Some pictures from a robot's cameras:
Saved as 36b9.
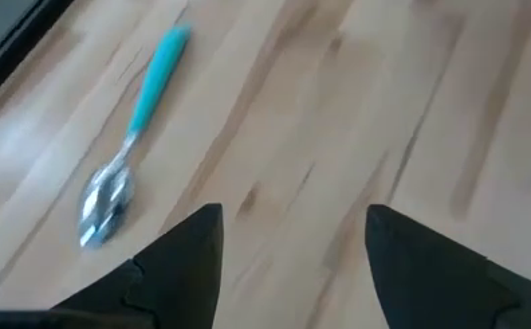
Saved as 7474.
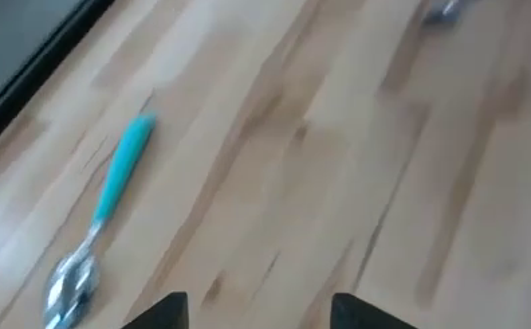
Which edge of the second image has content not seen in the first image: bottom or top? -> top
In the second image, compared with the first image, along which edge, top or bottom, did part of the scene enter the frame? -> top
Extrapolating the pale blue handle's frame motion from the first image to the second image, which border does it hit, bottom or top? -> bottom
